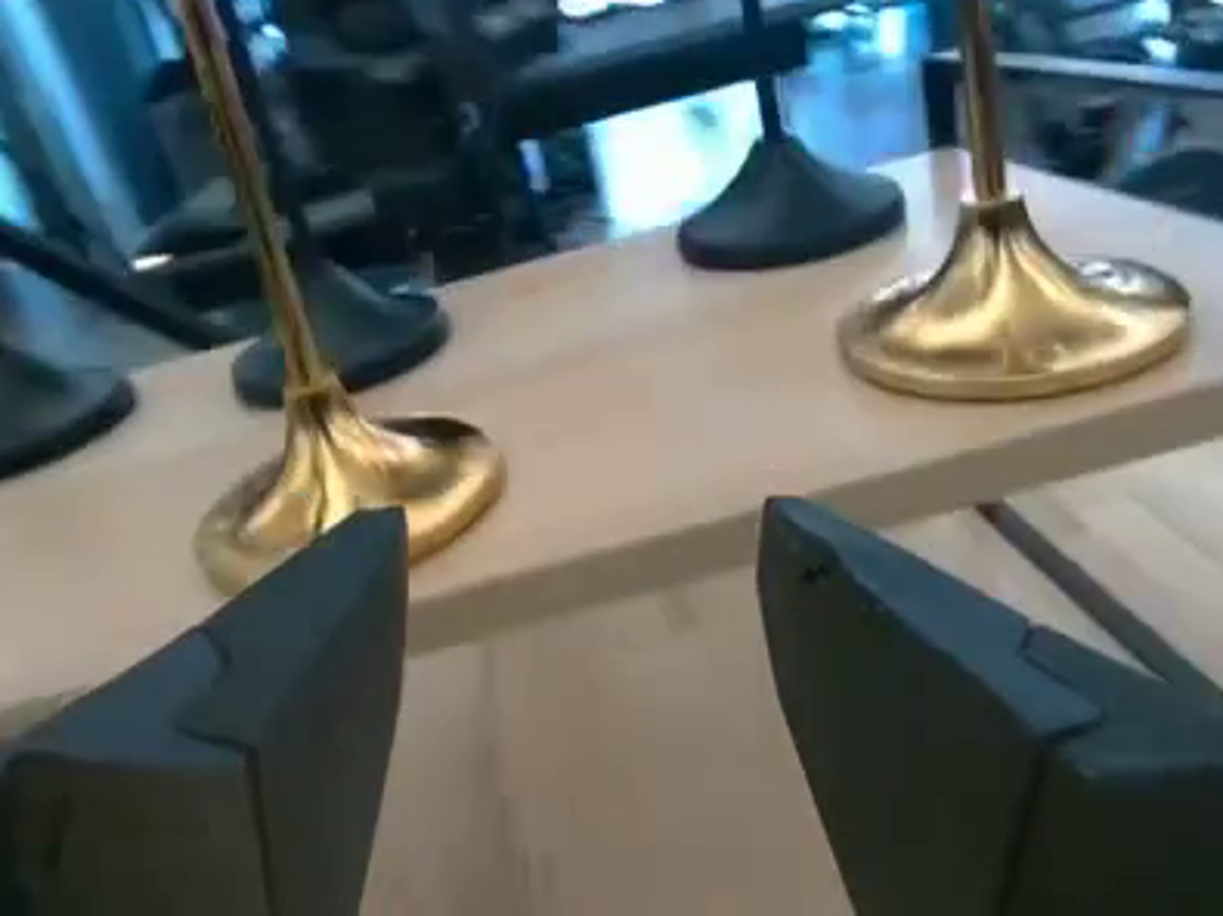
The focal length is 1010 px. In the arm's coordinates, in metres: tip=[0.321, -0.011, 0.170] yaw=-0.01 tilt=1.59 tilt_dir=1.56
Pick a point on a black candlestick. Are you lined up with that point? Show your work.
Black candlestick: pixel (800, 208)
Spot straight below the gripper: (665, 829)
Error right in the image ≈ 0.076 m
Error up in the image ≈ 0.203 m
Image right, in the arm's axes = (cos(yaw), sin(yaw)) = (cos(-0.01), sin(-0.01)) = (1.000, -0.010)
Image up, in the arm's axes = (-sin(yaw), cos(yaw)) = (0.010, 1.000)
Move = error right × image right + error up × image up = 0.076 × (1.000, -0.010) + 0.203 × (0.010, 1.000) = (0.078, 0.202) m
Target = tip + move = (0.321, -0.011) + (0.078, 0.202) = (0.399, 0.191) m
Length of the move = √(0.078² + 0.202²) = 0.217 m
Lined up (within 0.02 m)? 0.217 ≥ 0.02, so no
